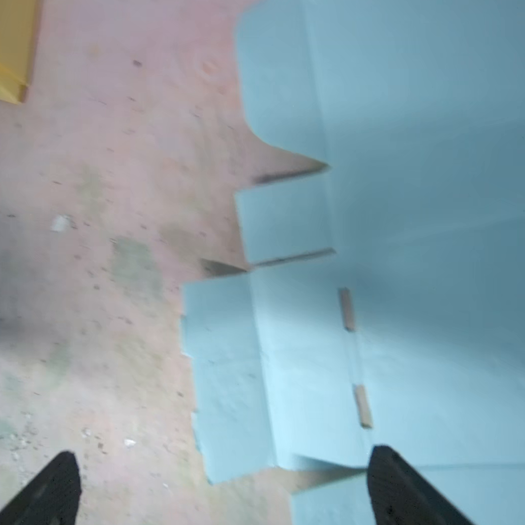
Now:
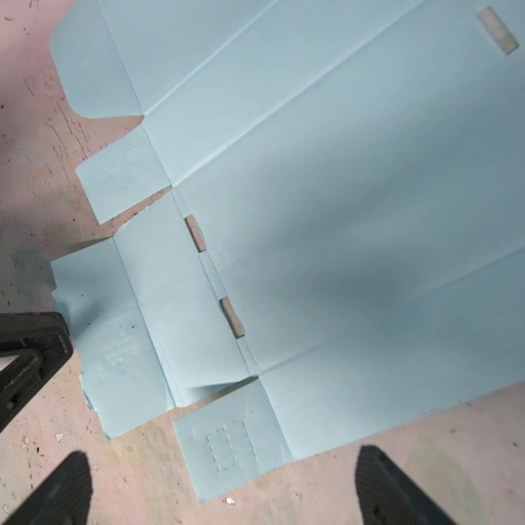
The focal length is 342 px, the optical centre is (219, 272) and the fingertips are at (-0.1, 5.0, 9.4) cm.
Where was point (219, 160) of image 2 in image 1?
[400, 249]
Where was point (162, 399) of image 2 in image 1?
[265, 455]
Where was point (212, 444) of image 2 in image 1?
[321, 524]
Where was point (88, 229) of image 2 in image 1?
[217, 251]
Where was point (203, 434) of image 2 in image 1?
[315, 513]
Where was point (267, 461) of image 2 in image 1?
out of view
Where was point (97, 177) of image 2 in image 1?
[257, 210]
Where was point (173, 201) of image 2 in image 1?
[331, 266]
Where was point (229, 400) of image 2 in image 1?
[344, 486]
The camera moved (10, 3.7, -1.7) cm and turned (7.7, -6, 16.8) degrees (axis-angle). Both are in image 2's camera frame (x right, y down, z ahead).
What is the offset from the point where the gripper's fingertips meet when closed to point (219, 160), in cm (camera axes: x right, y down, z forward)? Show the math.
Match in image 1: (400, 249)
Lens distortion: small
With the camera's turn undone = (400, 249) rotated by (-7.7, 6, -16.8) degrees = (437, 235)
Shift in x = 437 - 219 = 218 px
Pixels from centre = 437 - 219 = 218 px
Depth = (focal length · move right - pixels from centre · move ahead) / shift = (342 · 10 - 218 · (-1.7)) / 218 = (3420 - (-370.6)) / 218 = 3790.6 / 218 = 17.4 cm
Right of the camera ≈ 0.0 cm
Down from the camera ≈ -5.3 cm
Offset = (right, down, depth) - fingertips = (0.0, -5.3, 17.4) - (-0.1, 5.0, 9.4) = (0.1, -10.3, 8.0) cm
Would closing now pinch that exact spot? no
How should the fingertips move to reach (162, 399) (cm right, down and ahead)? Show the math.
Match in image 1: (265, 455)
Lens distortion: small
With the camera's turn undone = (265, 455) rotated by (-7.7, 6, -16.8) degrees = (372, 495)
Shift in x = 372 - 162 = 210 px
Pixels from centre = 372 - 219 = 153 px
Depth = (focal length · move right - pixels from centre · move ahead) / shift = (342 · 10 - 153 · (-1.7)) / 210 = (3420 - (-260.1)) / 210 = 3680.1 / 210 = 17.5 cm
Right of the camera ≈ -2.9 cm
Down from the camera ≈ 6.1 cm
Offset = (right, down, depth) - fingertips = (-2.9, 6.1, 17.5) - (-0.1, 5.0, 9.4) = (-2.8, 1.1, 8.1) cm
Would closing now pinch that exact spot? no
